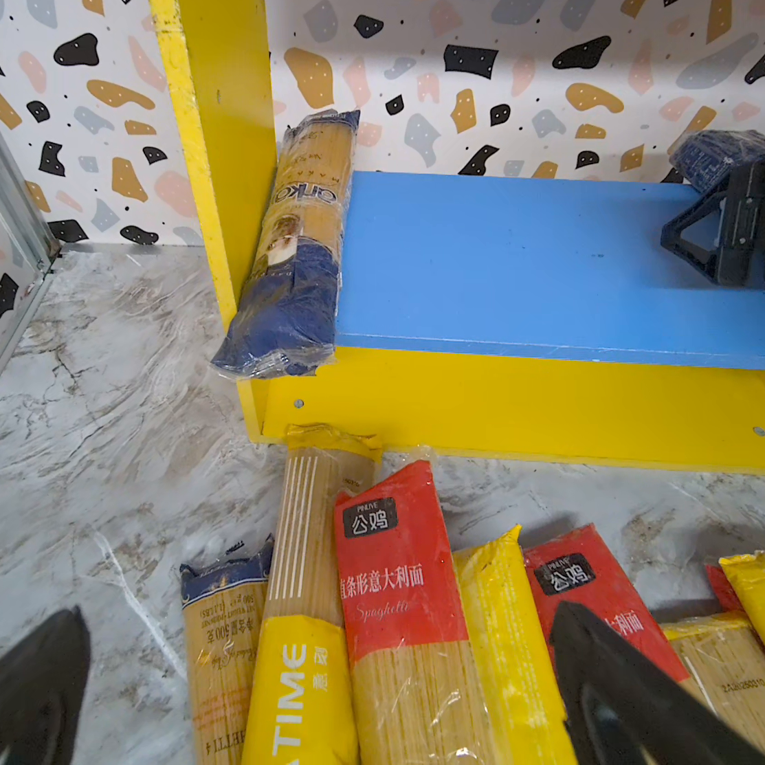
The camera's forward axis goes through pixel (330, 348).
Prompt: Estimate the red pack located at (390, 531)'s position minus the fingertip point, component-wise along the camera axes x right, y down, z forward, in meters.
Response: (0.044, 0.046, 0.213)

